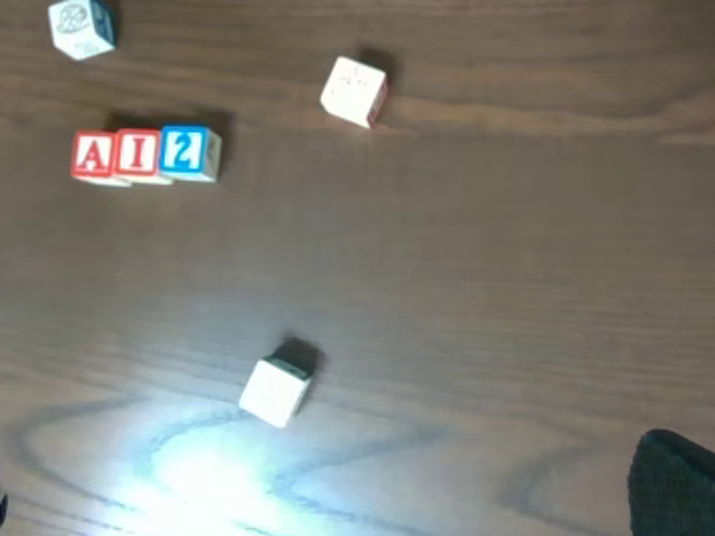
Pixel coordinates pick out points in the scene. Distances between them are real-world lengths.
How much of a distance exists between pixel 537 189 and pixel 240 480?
0.259 m

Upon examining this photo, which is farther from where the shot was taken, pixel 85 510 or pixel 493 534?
pixel 85 510

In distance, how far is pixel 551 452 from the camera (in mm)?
393

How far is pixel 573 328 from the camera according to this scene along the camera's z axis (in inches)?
15.52

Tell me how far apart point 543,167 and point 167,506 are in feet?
1.049

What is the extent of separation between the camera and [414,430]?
1.322ft

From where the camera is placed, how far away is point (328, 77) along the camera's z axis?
41.7 cm

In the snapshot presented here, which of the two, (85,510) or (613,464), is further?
(85,510)

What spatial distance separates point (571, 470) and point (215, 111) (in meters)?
0.312

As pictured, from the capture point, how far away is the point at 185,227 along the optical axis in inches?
16.74

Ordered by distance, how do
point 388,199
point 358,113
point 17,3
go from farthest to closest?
point 17,3 → point 388,199 → point 358,113

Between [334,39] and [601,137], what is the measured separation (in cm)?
17.5

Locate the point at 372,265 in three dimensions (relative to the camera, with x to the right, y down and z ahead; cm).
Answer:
(0.9, -0.2, 41.0)

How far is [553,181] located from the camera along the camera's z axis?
39.9 centimetres

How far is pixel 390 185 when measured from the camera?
1.345ft

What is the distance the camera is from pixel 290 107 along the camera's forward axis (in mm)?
419

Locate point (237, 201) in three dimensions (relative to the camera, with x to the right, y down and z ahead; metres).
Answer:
(-0.079, -0.044, 0.421)

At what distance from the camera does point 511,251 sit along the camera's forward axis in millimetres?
400

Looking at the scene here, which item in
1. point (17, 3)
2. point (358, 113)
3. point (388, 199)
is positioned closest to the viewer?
point (358, 113)

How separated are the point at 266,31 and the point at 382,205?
141 mm

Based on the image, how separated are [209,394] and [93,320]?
0.096m

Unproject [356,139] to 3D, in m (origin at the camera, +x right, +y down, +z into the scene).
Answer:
(-0.001, -0.082, 0.414)

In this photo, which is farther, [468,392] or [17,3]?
[17,3]
